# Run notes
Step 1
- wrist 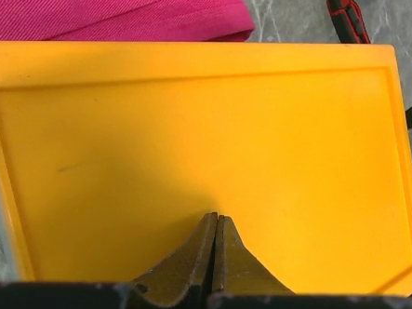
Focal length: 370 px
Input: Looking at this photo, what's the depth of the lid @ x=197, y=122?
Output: It's roughly 0.16 m from the lens.
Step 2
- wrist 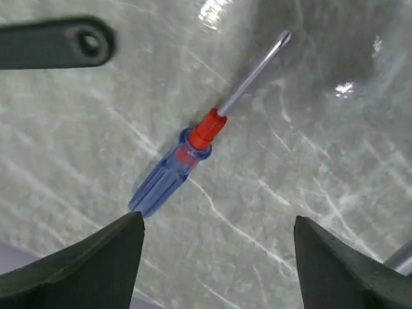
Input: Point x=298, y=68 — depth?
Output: 0.18 m.
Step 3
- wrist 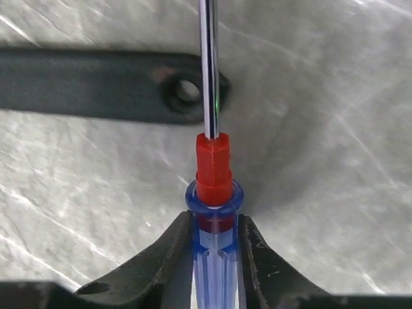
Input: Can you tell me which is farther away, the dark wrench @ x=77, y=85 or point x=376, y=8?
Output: The dark wrench @ x=77, y=85 is further away.
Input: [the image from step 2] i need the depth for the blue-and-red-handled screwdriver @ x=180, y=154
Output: It's 0.22 m away.
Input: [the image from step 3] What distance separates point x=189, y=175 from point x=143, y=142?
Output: 0.02 m
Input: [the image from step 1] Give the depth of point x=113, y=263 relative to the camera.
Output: Depth: 0.13 m.
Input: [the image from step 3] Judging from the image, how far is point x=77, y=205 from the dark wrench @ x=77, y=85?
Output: Around 0.07 m, point to point.
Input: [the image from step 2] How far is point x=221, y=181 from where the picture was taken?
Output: 0.23 m or so.
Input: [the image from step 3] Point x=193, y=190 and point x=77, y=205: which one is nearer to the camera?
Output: Point x=193, y=190 is nearer the lens.
